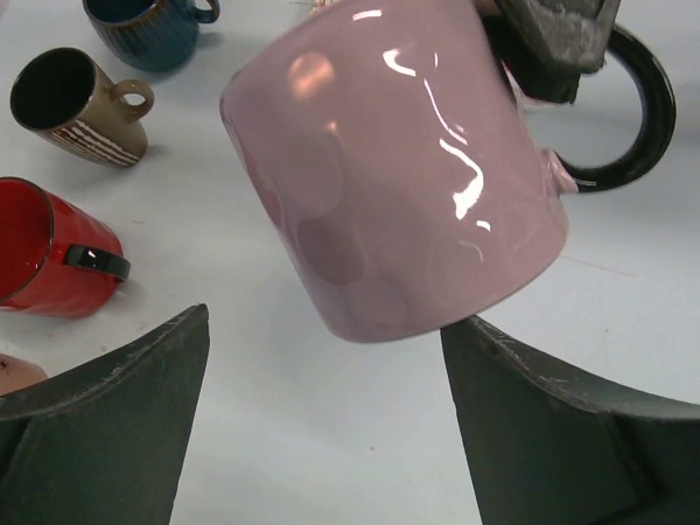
Input: gripper has to go right for the dark blue mug seen at (146, 19)? Reply YES or NO.
Output: NO.
Input: Give the along-axis distance from the fingertip plane to the dark blue mug seen at (146, 19). A rough figure will do.
Output: 294 mm or so.
Input: Would the brown striped mug seen at (65, 100) remain out ahead of the end effector after it moves 400 mm forward? Reply YES or NO.
Output: NO.
Input: Tell me the sideways distance I'd have to cover to line up with the brown striped mug seen at (65, 100). A rough figure will do.
Output: Close to 203 mm left.
